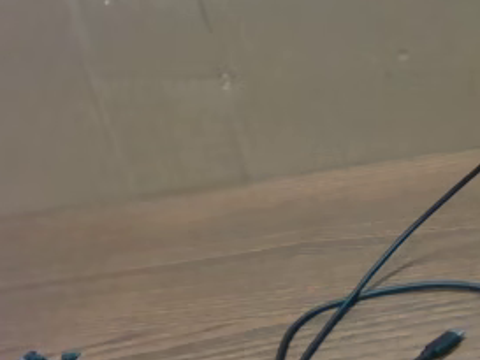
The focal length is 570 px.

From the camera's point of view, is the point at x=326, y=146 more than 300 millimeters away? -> yes
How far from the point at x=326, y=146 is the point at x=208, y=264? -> 199 millimeters
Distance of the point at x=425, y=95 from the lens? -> 579 millimeters
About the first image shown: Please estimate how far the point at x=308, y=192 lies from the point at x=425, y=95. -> 161 millimeters
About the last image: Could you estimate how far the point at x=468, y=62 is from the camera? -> 554 millimeters
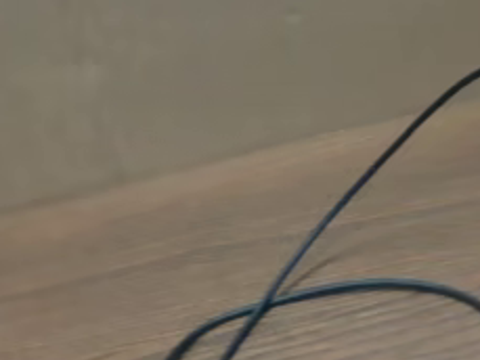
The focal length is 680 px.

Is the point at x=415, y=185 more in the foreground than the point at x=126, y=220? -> yes
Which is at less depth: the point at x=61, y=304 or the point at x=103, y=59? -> the point at x=61, y=304
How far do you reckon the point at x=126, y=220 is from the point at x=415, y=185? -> 242 millimeters
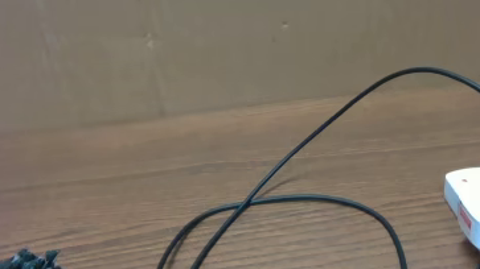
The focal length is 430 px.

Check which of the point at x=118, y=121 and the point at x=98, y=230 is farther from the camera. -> the point at x=118, y=121
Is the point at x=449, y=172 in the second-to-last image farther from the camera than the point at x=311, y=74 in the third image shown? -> no
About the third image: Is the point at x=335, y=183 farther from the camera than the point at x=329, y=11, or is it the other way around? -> the point at x=329, y=11
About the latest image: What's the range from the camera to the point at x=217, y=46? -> 605 millimeters
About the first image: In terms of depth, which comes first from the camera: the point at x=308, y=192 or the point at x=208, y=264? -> the point at x=208, y=264
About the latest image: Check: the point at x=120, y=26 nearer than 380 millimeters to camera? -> no
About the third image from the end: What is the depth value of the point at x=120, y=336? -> 460 millimeters
